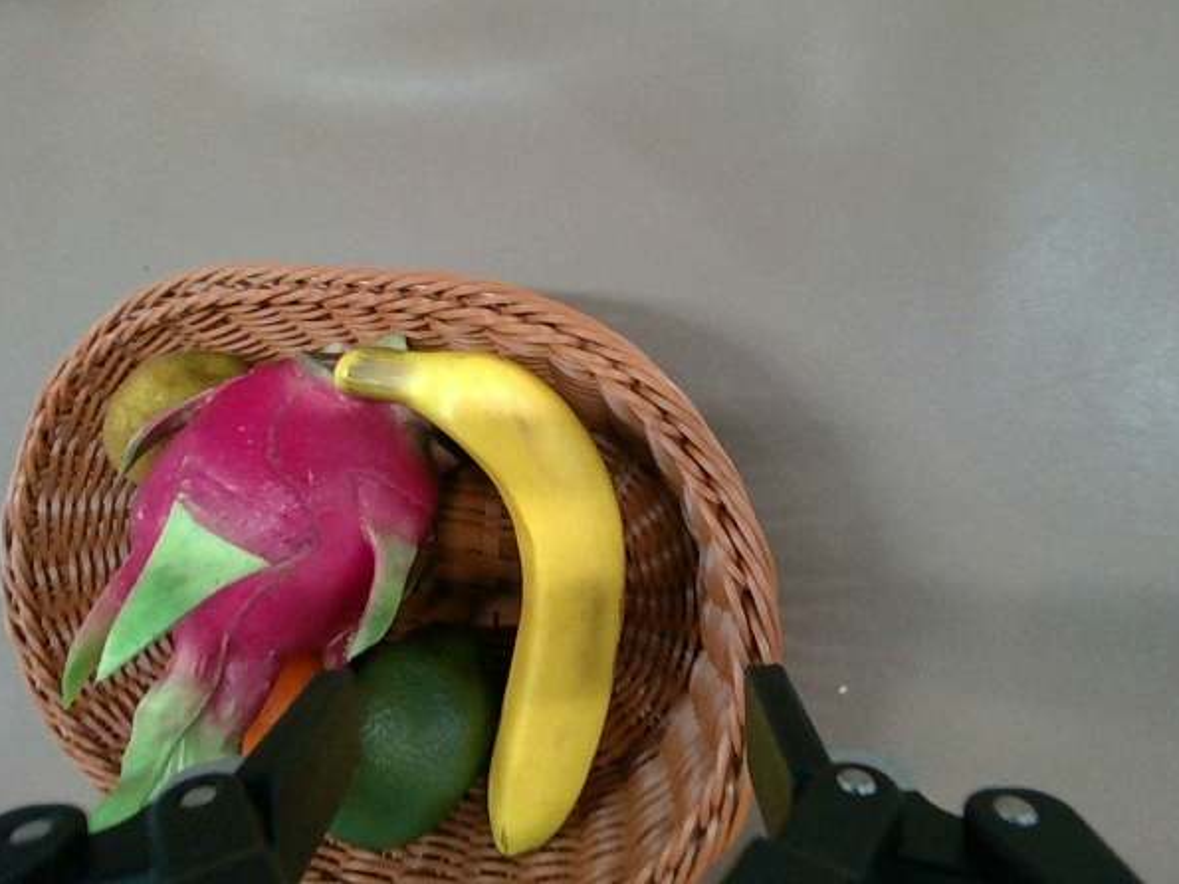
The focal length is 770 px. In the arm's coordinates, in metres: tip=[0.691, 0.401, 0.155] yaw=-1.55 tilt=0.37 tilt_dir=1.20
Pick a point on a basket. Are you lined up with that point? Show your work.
Basket: pixel (724, 587)
Where the gripper would land: (694, 572)
Offset right in the image ≈ 0.021 m
Offset up in the image ≈ 0.007 m
Image right, in the arm's axes = (cos(yaw), sin(yaw)) = (cos(-1.55), sin(-1.55)) = (0.021, -1.000)
Image up, in the arm's axes = (-sin(yaw), cos(yaw)) = (1.000, 0.021)
Move = offset right * image right + offset up * image up = 0.021 * (0.021, -1.000) + 0.007 * (1.000, 0.021) = (0.007, -0.021) m
New position = tip + move = (0.691, 0.401) + (0.007, -0.021) = (0.698, 0.380) m
Length of the move = sqrt(0.007^2 + (-0.021)^2) = 0.022 m
Lined up (within 0.02 m)? 0.022 >= 0.02, so no
